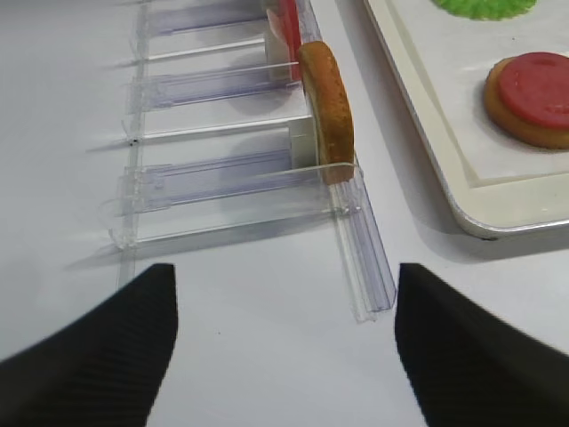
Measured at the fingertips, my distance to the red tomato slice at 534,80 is thirty-three centimetres.
